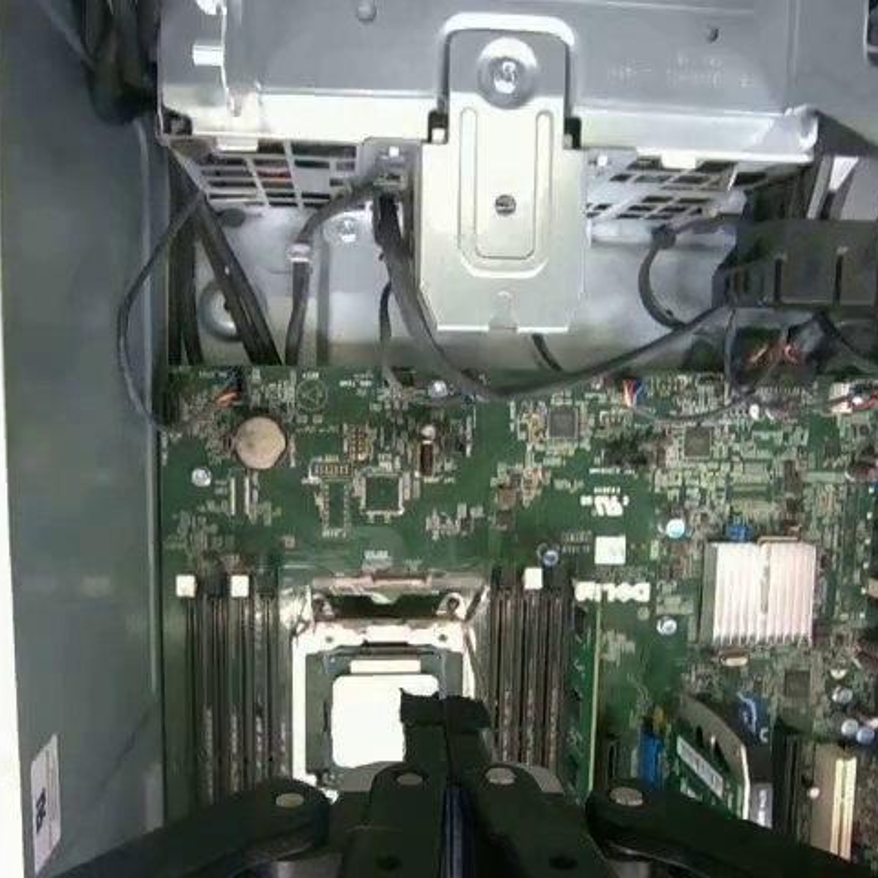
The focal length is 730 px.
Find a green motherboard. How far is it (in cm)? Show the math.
Location: (571, 511)
Opposite edges: (162, 607), (867, 619)
Apparent size = √((867 - 162)² + (619 - 607)²) = 705 px
Real size ≈ 30.7 cm
Depth = focal length · real size / apparent size = 730 · 30.7 / 705 = 31.8 cm
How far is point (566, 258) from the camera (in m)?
0.214
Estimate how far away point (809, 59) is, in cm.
20.4
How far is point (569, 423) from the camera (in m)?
0.303
